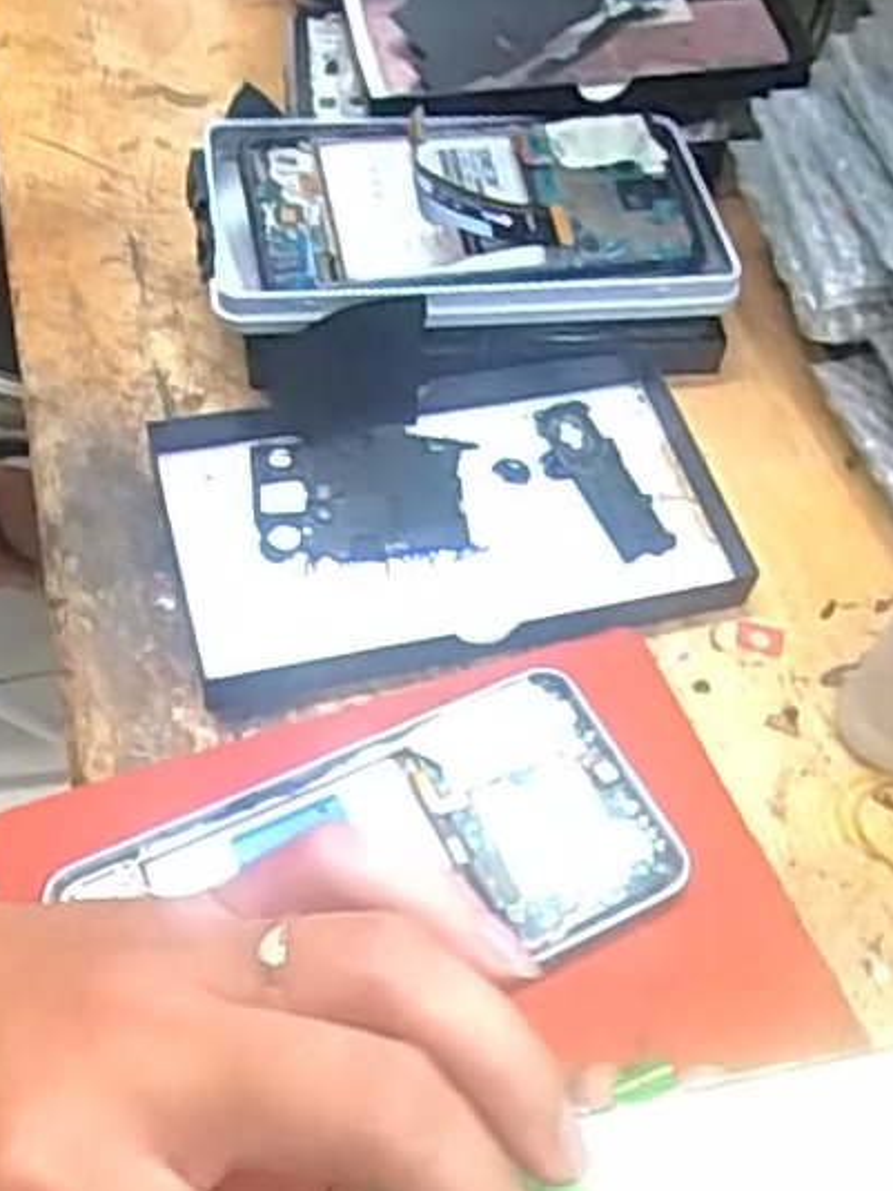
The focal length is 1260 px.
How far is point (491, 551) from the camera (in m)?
0.406
